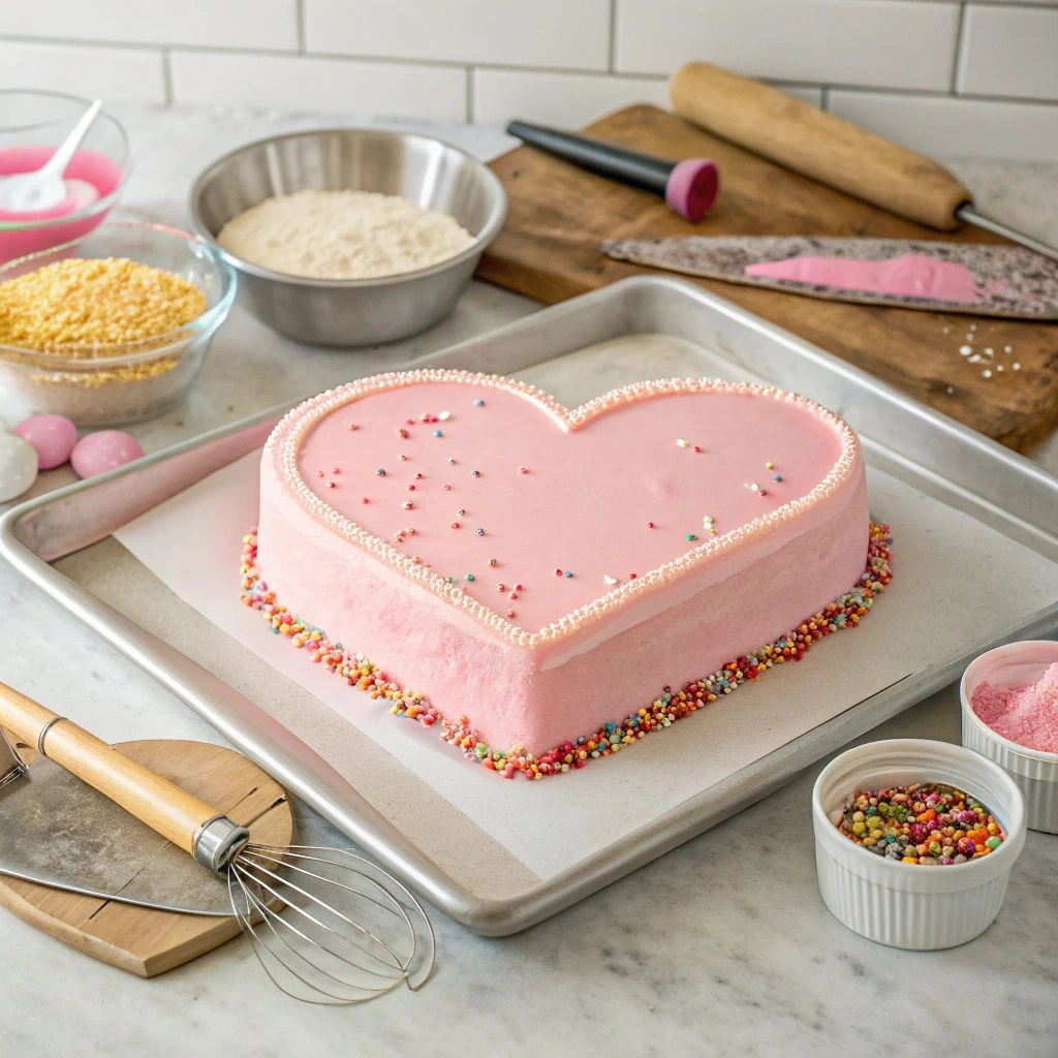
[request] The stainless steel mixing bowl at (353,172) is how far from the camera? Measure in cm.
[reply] 108.8 centimetres
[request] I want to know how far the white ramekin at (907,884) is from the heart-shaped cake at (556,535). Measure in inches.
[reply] 7.9 inches
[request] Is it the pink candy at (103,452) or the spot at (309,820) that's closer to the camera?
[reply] the spot at (309,820)
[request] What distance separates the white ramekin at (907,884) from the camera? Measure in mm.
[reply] 686 millimetres
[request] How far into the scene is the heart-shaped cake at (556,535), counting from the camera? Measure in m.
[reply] 0.804 metres
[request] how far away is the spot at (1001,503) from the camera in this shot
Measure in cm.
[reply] 90.0 centimetres
